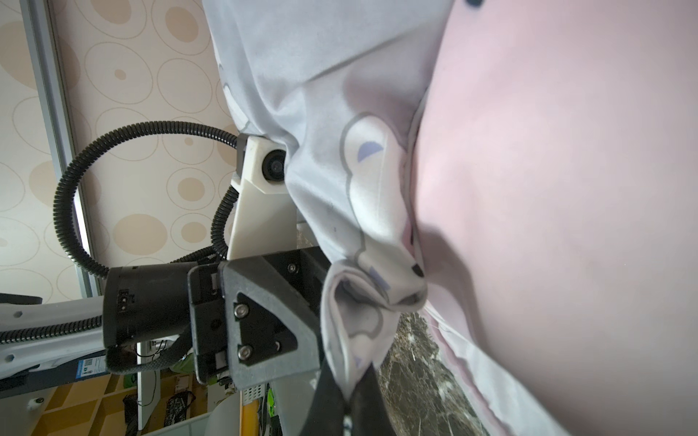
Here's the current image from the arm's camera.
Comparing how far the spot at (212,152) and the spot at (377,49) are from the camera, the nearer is the spot at (377,49).
